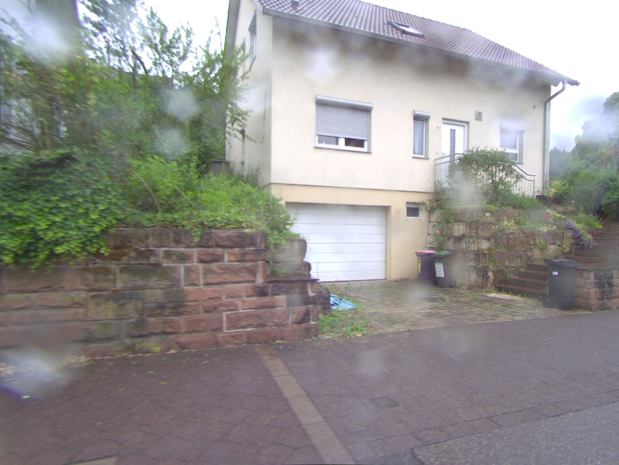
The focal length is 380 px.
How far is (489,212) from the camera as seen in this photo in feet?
33.8

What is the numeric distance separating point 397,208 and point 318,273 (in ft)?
9.86

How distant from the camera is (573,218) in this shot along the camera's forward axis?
10553 mm

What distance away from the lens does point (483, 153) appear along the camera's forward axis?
1062 centimetres

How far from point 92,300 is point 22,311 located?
0.62 metres

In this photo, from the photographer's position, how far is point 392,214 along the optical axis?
36.8 feet

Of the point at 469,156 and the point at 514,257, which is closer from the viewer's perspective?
the point at 514,257

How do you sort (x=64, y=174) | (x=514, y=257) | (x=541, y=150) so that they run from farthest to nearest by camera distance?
(x=541, y=150) > (x=514, y=257) > (x=64, y=174)

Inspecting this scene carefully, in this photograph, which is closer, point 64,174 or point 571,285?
point 64,174

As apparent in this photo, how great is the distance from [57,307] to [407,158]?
9.51 metres

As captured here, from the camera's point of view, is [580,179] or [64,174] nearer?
[64,174]

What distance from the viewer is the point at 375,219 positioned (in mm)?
11338

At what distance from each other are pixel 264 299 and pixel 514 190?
11269 millimetres

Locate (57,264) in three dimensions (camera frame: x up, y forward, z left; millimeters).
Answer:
(-310, 4060, 2576)

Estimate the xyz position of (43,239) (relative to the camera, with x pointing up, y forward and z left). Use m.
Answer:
(-0.07, 4.06, 2.72)

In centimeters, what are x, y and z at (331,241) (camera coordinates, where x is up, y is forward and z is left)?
(-26, 1087, -65)

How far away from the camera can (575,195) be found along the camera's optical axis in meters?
13.1

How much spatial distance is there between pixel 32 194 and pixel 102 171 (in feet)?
2.66

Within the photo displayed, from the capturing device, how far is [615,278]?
7.39 meters

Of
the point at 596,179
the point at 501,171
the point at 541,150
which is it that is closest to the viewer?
the point at 501,171

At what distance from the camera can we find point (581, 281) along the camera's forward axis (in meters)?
7.19

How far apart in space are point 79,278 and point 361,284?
25.9ft

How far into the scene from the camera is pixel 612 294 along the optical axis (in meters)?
7.29
